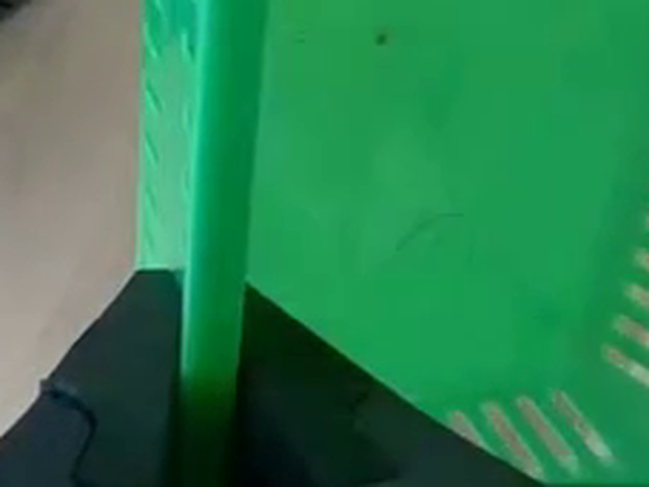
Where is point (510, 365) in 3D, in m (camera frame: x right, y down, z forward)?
(0.039, 0.026, 0.219)

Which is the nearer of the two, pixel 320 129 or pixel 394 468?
pixel 394 468

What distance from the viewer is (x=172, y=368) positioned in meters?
0.08

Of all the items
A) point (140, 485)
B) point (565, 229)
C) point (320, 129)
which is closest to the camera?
point (140, 485)

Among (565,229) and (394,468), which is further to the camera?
(565,229)

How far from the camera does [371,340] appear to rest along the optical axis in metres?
0.20

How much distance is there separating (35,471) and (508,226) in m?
0.15

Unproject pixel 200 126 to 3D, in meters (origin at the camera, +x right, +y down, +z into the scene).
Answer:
(-0.010, -0.009, 0.070)

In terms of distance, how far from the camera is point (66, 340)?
0.867 ft

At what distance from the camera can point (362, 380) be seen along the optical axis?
80 millimetres

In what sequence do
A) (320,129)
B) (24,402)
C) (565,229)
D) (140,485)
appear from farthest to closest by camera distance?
(24,402), (565,229), (320,129), (140,485)

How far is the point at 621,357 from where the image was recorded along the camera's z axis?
0.702 ft

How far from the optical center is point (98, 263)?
0.26 meters

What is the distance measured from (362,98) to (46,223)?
0.13 m

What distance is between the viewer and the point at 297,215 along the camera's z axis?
180 mm

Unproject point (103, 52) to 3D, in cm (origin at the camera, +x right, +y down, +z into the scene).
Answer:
(-6.6, -5.7, 26.9)

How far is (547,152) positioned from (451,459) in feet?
0.46

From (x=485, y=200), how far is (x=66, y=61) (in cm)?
13.9

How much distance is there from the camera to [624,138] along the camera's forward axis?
0.668ft

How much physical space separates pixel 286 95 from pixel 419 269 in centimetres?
5.1

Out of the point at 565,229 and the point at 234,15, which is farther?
the point at 565,229

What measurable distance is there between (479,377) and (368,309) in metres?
0.04

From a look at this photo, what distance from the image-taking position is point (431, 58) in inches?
7.07
